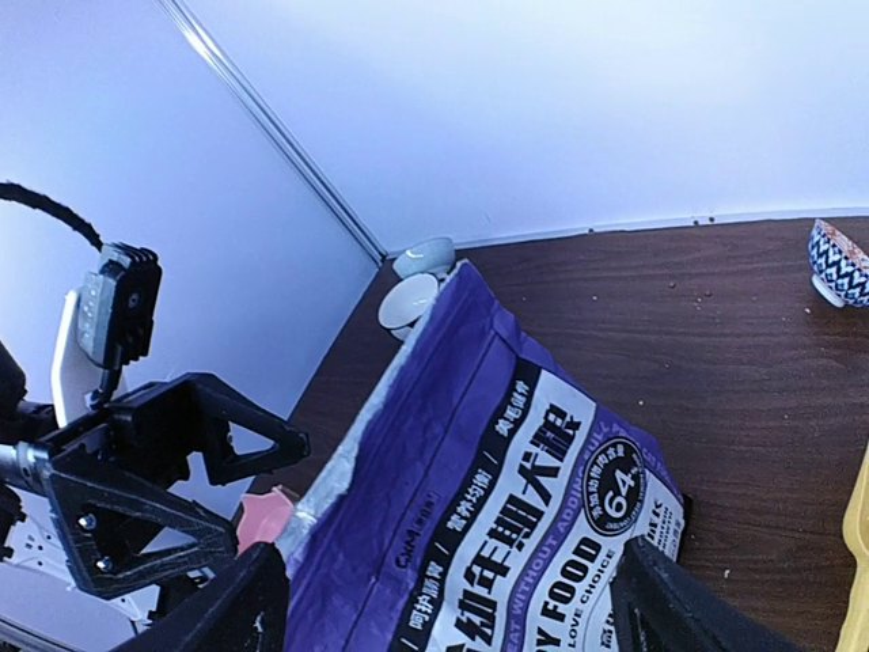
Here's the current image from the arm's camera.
if the hand moves 20 cm straight ahead, does it still fall short of the bag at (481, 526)
(yes/no)
no

Left or right: where is the bag relative to the jaws?
Right!

